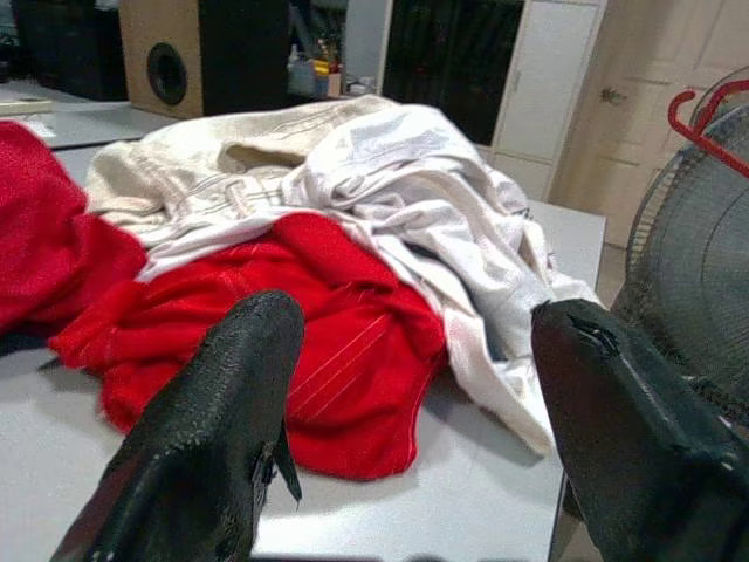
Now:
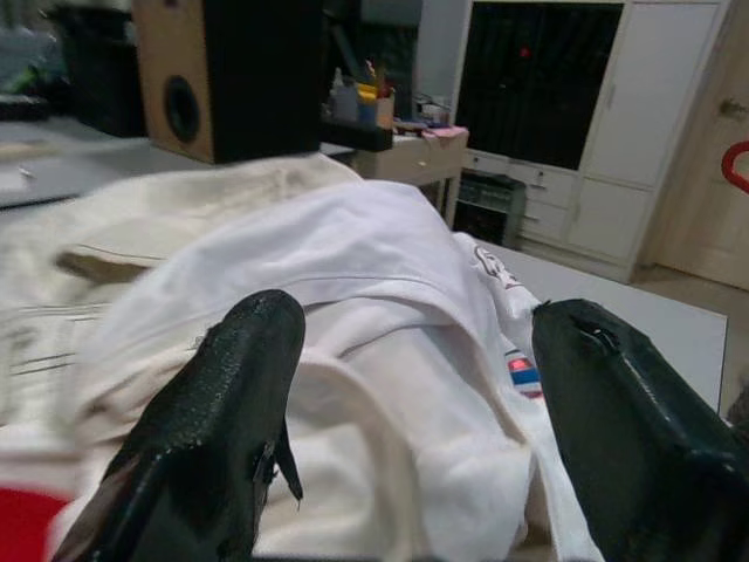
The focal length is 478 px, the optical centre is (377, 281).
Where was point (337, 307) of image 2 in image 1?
[427, 160]
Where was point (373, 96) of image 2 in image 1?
[326, 71]
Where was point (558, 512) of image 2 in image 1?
[544, 250]
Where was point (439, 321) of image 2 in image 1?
[478, 168]
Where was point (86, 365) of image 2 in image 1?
[316, 179]
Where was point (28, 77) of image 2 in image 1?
out of view
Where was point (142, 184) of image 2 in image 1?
[200, 123]
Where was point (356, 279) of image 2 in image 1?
[433, 147]
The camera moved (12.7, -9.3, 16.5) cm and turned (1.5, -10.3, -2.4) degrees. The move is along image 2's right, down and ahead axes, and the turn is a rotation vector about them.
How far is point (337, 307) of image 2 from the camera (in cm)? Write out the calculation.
Match in image 1: (427, 160)
Lens distortion: small
With the camera's turn undone = (427, 160) rotated by (-1.5, 10.3, 2.4) degrees = (521, 173)
Shift in x = 521 - 337 = 184 px
Pixels from centre = 521 - 377 = 144 px
Depth = (focal length * move right - pixels from centre * move ahead) / shift = (478 * 12.7 - 144 * 16.5) / 184 = (6070.6 - 2376) / 184 = 3694.6 / 184 = 20.1 cm
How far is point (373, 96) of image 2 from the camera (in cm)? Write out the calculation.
Match in image 1: (326, 71)
Lens distortion: small
With the camera's turn undone = (326, 71) rotated by (-1.5, 10.3, 2.4) degrees = (421, 86)
Shift in x = 421 - 373 = 48 px
Pixels from centre = 421 - 377 = 44 px
Depth = (focal length * move right - pixels from centre * move ahead) / shift = (478 * 12.7 - 44 * 16.5) / 48 = (6070.6 - 726) / 48 = 5344.6 / 48 = 111.3 cm
